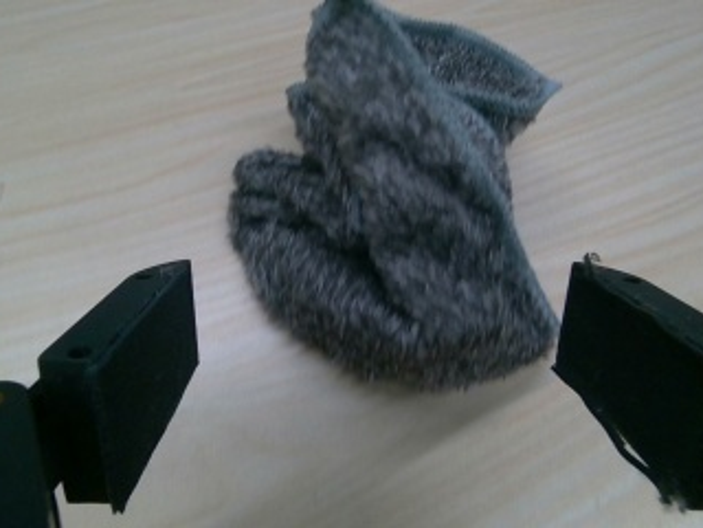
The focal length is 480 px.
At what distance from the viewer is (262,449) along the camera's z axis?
0.15m

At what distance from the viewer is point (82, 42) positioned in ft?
0.85

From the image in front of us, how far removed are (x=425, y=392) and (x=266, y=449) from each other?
56 millimetres

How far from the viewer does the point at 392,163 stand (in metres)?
0.14

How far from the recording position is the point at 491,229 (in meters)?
0.14

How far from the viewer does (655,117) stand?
0.24m

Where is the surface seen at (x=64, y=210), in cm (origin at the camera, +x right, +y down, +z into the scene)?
(-12.2, -2.3, 19.8)

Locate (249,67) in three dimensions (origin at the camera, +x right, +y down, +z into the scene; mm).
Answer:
(-55, -105, 252)

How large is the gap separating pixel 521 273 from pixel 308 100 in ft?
0.29

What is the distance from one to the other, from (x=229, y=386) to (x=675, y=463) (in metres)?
0.13

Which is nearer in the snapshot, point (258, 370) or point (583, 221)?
point (258, 370)

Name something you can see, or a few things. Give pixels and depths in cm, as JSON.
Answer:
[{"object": "crumpled grey knitted sock", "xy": [398, 240], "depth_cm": 14.1}]

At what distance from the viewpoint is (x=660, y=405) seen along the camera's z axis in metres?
0.07

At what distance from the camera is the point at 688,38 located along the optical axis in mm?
280

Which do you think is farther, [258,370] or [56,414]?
[258,370]

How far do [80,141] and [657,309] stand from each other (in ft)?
0.77

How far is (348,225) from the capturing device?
0.15 metres

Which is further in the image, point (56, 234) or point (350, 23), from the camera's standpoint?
point (56, 234)
